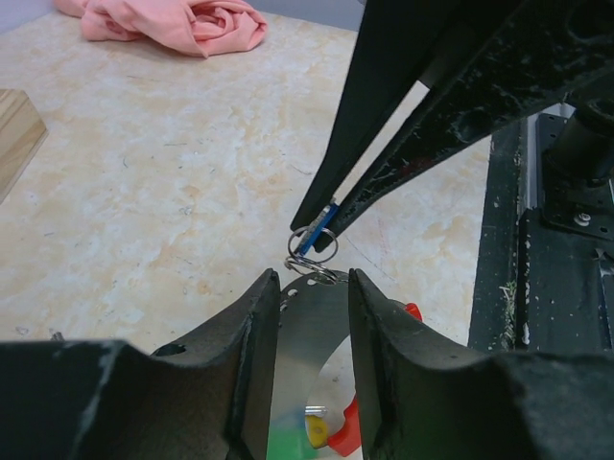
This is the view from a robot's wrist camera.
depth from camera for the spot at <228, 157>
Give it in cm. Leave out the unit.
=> 40.2
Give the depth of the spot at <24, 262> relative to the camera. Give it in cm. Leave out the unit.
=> 30.6
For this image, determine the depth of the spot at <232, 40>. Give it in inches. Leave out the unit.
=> 21.1
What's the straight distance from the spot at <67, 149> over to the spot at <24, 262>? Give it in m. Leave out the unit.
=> 0.147
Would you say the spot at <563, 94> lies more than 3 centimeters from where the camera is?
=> Yes.
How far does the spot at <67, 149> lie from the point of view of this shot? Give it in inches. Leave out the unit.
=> 15.6
